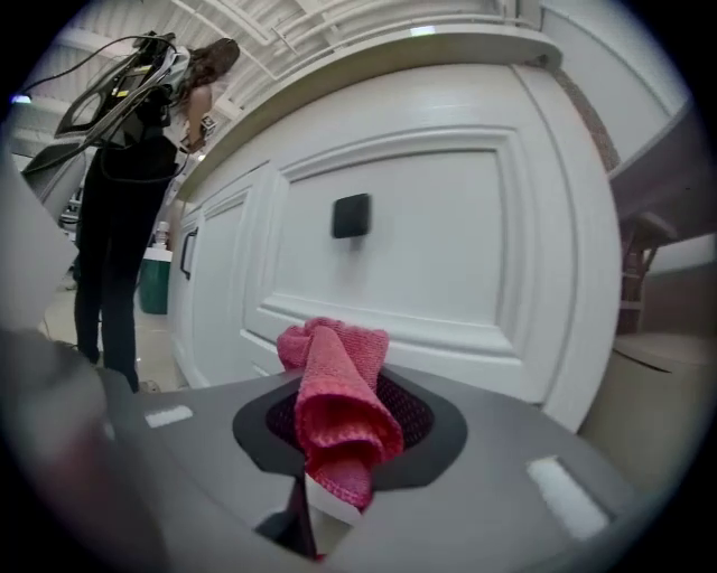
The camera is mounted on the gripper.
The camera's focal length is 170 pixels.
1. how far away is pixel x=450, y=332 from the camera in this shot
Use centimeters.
9.7 centimeters
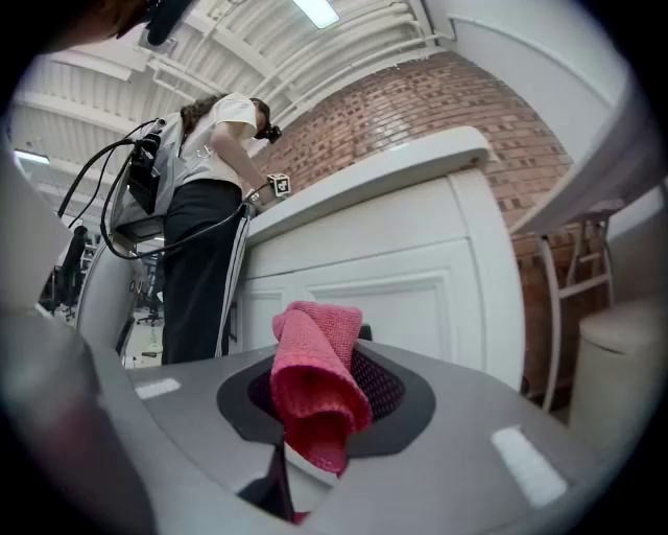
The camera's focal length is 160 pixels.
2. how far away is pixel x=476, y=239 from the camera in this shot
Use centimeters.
15.1 centimeters
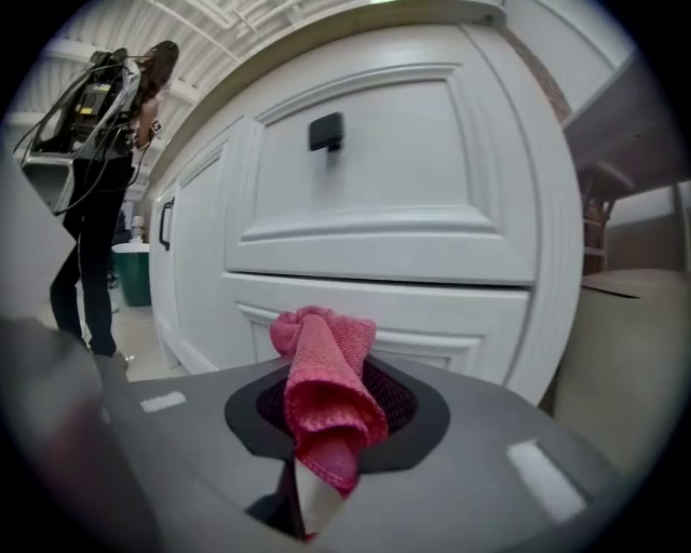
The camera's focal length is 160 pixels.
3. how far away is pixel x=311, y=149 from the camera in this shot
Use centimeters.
10.9 centimeters
